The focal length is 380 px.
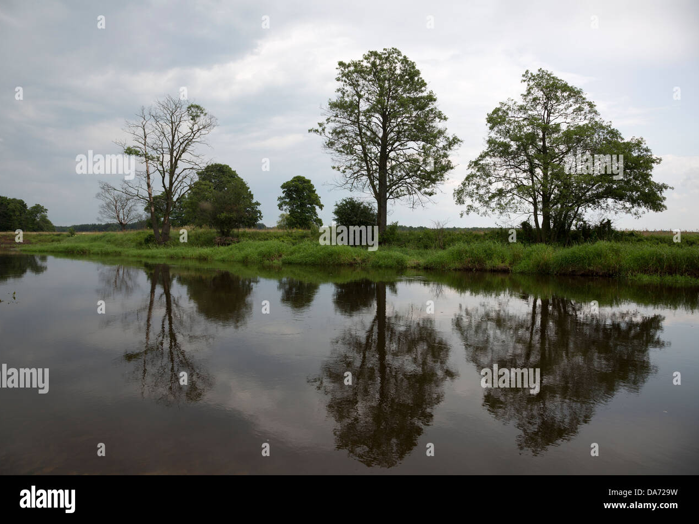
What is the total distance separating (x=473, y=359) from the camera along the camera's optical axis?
216 inches

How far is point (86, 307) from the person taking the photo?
916 centimetres

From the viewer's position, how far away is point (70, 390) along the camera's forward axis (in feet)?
14.1

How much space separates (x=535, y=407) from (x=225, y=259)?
82.3 feet

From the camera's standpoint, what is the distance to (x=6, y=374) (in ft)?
15.8

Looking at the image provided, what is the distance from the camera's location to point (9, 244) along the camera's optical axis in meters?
44.3

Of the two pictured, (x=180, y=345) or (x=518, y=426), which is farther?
(x=180, y=345)

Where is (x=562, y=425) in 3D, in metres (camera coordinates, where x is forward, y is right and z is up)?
(3.60, 1.99, -1.53)

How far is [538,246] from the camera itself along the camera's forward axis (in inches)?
763

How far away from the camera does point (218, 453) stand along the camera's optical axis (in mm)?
3052

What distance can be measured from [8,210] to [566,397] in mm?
85301

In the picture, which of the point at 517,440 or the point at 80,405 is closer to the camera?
the point at 517,440

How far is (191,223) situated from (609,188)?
34846 mm

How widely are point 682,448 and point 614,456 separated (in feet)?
2.38

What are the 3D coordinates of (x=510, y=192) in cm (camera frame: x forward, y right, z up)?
(2595, 1085, 467)

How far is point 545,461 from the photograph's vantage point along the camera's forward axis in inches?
118

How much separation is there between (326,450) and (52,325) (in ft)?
22.9

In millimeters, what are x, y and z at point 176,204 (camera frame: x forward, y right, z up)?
(34590, -15587, 5154)

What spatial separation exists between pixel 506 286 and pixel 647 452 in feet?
36.0

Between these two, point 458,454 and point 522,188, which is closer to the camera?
point 458,454

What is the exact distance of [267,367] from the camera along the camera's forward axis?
504cm
